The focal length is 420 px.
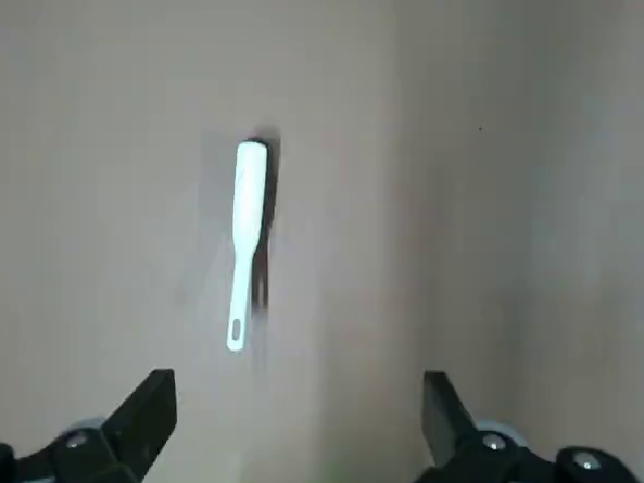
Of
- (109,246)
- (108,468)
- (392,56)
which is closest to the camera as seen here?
(108,468)

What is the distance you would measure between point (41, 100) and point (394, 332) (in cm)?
61.5

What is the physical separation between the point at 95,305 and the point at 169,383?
593mm

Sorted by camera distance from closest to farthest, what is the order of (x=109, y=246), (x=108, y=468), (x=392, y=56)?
(x=108, y=468), (x=392, y=56), (x=109, y=246)

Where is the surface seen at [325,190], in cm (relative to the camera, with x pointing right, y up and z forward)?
(0.5, 7.3, 60.8)

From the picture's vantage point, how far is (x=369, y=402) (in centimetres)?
65.7

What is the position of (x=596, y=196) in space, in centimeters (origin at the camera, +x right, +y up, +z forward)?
(39.6, 6.4, 60.0)

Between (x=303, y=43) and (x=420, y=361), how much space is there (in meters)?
0.495

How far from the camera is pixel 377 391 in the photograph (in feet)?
2.145

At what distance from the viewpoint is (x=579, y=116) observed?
1.914ft

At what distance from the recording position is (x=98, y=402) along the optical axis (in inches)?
26.38

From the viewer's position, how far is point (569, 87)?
0.578 m

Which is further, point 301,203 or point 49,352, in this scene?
point 49,352

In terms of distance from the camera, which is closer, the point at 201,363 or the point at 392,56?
the point at 392,56

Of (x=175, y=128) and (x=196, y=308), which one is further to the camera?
(x=196, y=308)

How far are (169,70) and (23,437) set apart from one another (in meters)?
0.630

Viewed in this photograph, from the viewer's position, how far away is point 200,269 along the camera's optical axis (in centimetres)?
63.3

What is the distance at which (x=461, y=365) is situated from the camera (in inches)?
25.34

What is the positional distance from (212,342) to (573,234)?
563mm

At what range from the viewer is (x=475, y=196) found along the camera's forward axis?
60.4cm

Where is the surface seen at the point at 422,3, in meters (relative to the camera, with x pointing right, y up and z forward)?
(0.137, 0.323, 0.567)

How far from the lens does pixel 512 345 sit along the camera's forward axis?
2.089 feet

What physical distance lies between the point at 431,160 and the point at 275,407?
1.467ft
